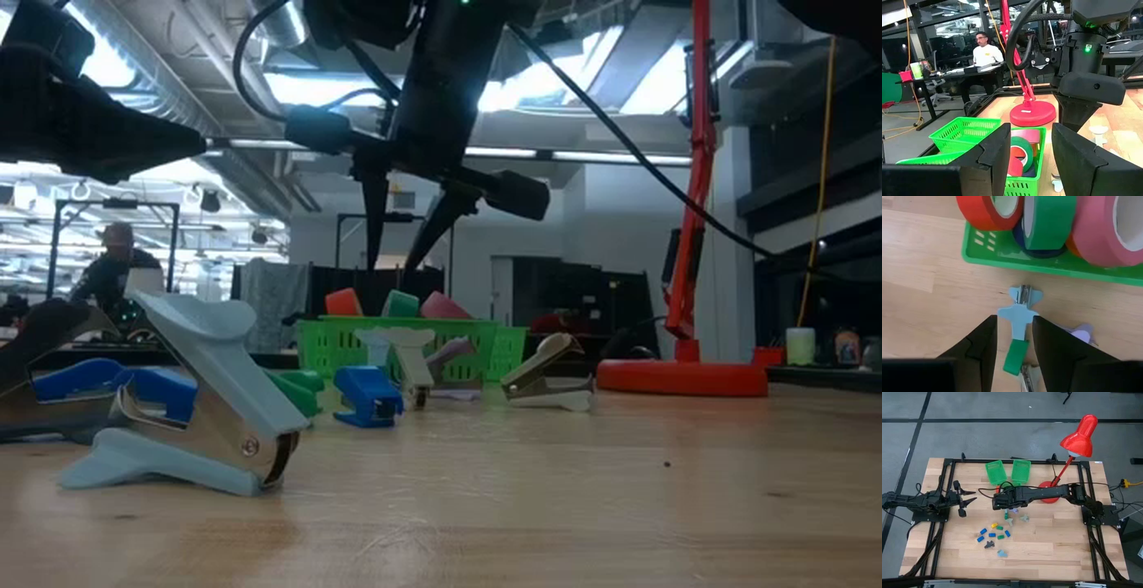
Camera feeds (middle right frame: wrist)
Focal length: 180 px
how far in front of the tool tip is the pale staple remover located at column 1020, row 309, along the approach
4.0 cm
